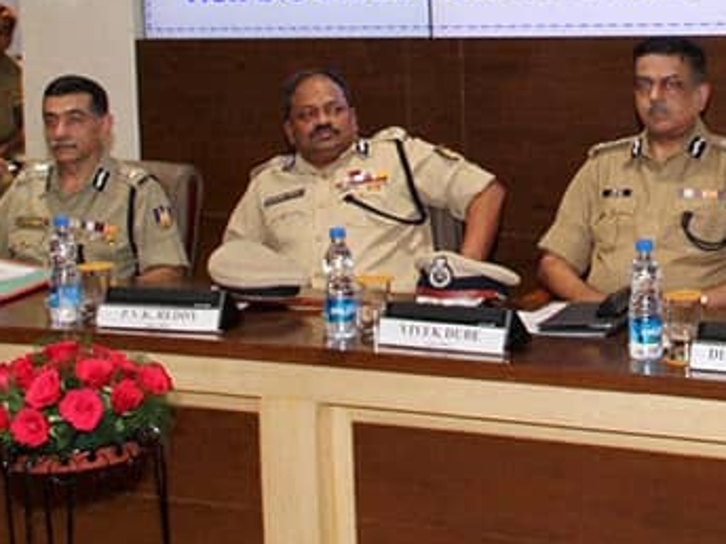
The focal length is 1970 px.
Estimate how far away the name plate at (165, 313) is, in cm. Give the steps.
Edge pixels: (96, 309), (236, 311)
Physical size ≈ 27.2 cm
Size in pixels = sqrt((236 - 96)^2 + (311 - 309)^2) = 140 px
Depth = focal length * physical size / size in pixels = 1970 * 27.2 / 140 = 382.7 cm
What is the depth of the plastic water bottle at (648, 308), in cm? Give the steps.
Edge pixels: (645, 238), (645, 364)
Physical size ≈ 21.9 cm
Size in pixels = 364 - 238 = 126 px
Depth = focal length * physical size / size in pixels = 1970 * 21.9 / 126 = 342.4 cm
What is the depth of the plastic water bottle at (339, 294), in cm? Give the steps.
Edge pixels: (342, 226), (341, 347)
Physical size ≈ 22.5 cm
Size in pixels = sqrt((342 - 341)^2 + (347 - 226)^2) = 121 px
Depth = focal length * physical size / size in pixels = 1970 * 22.5 / 121 = 366.3 cm
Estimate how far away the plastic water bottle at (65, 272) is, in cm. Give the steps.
Edge pixels: (66, 216), (65, 330)
Physical size ≈ 22.7 cm
Size in pixels = sqrt((66 - 65)^2 + (330 - 216)^2) = 114 px
Depth = focal length * physical size / size in pixels = 1970 * 22.7 / 114 = 392.3 cm
